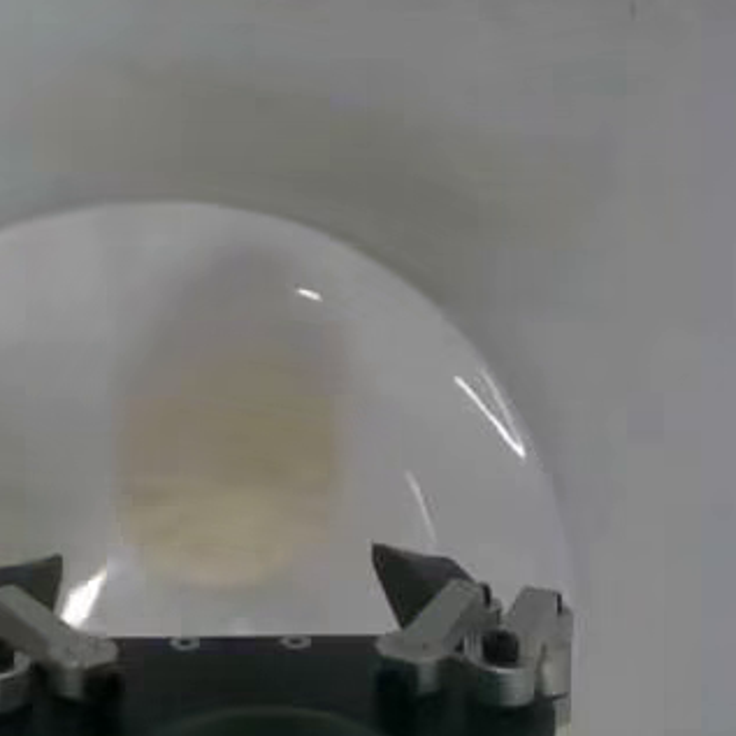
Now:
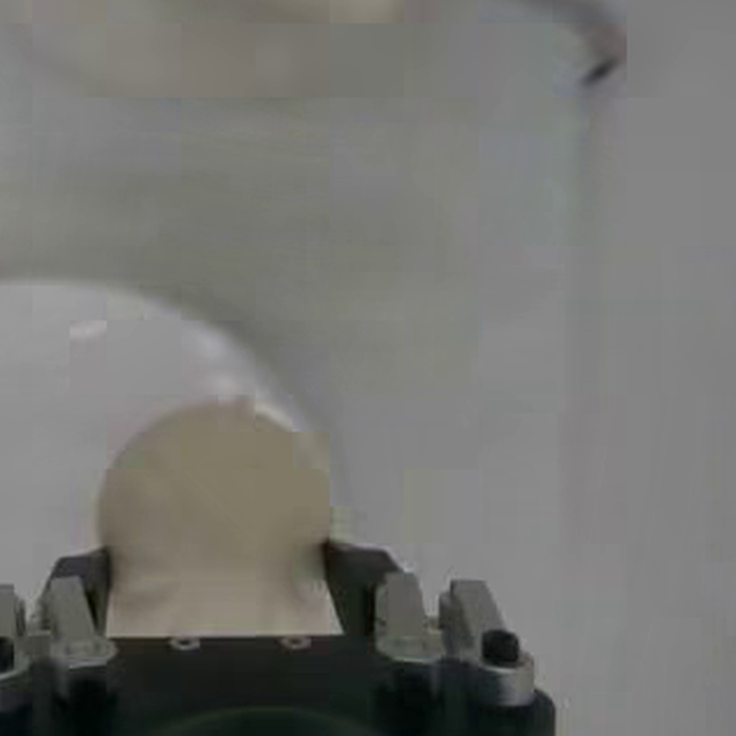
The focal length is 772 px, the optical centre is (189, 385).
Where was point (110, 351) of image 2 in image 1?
[270, 318]
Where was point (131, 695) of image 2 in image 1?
on the gripper
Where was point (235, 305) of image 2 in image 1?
[431, 254]
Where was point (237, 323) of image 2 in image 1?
[434, 279]
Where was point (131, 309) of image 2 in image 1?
[299, 260]
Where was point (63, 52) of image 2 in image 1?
out of view
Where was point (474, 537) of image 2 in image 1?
out of view
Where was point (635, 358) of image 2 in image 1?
out of view
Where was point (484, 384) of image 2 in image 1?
out of view
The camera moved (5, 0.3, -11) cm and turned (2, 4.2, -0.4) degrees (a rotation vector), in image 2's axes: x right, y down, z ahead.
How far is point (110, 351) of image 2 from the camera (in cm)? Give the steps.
Same point in image 1: (270, 318)
Lens distortion: small
With the camera's turn undone = (270, 318) rotated by (-2, -4.2, 0.4) degrees = (213, 346)
Shift in x = 213 - 110 = 103 px
Pixels from centre = 213 - 189 = 24 px
Depth = (focal length · move right - pixels from centre · move ahead) / shift = (772 · 5 - 24 · (-11)) / 103 = (3860 - (-264)) / 103 = 4124 / 103 = 40.0 cm
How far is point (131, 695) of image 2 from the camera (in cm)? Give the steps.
Same point in image 1: it moves with the camera, so can't triangulate
Depth ≈ 14.7 cm
